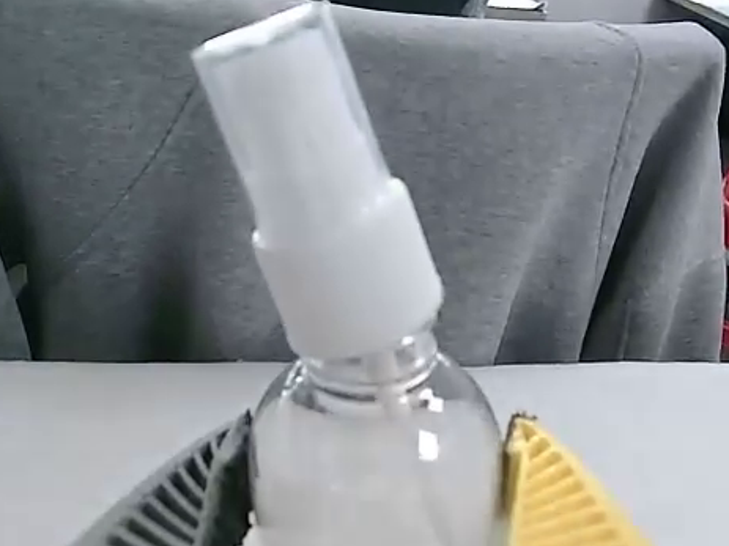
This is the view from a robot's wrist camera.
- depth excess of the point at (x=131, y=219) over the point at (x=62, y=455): 74 mm
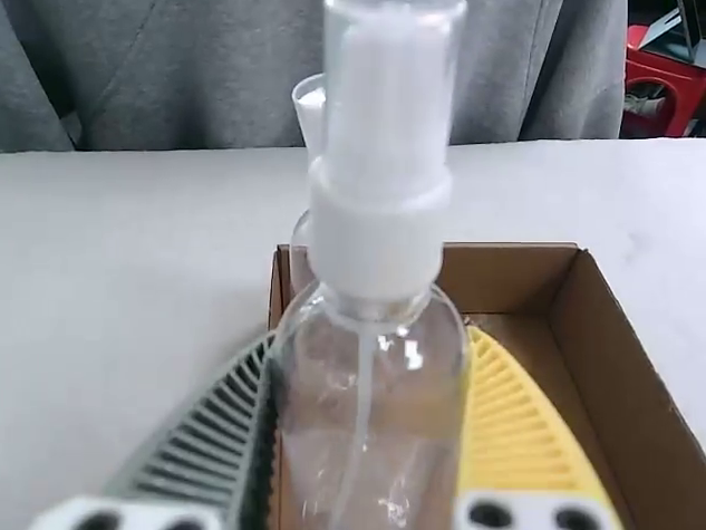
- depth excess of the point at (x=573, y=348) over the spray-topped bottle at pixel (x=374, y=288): 182 mm
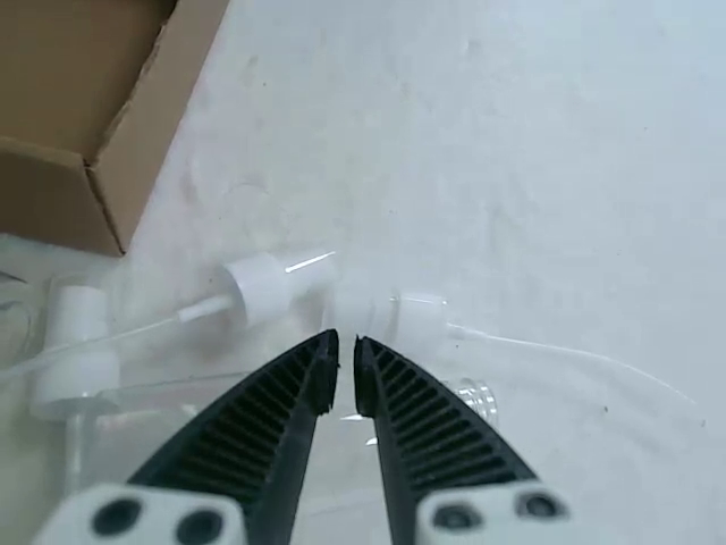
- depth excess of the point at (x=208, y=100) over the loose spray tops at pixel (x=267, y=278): 52 mm
